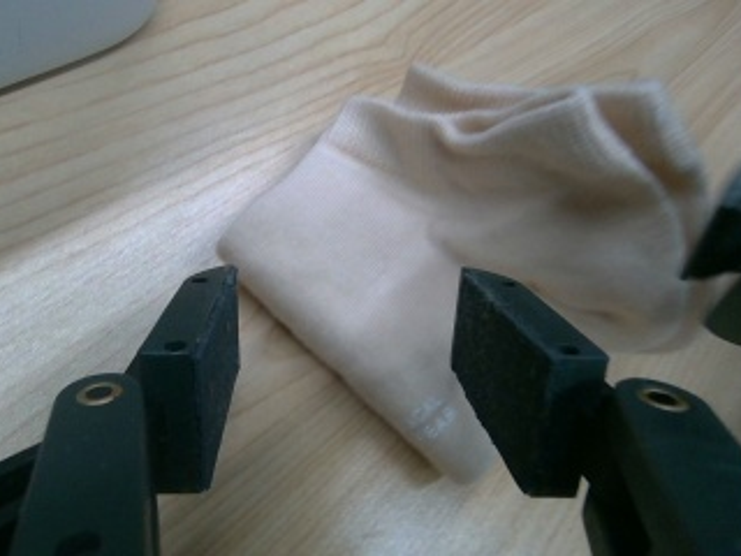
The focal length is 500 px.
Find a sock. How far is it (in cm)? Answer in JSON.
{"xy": [480, 218], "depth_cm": 12.1}
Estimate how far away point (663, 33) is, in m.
0.250
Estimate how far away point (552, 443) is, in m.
0.068
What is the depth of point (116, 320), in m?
0.115
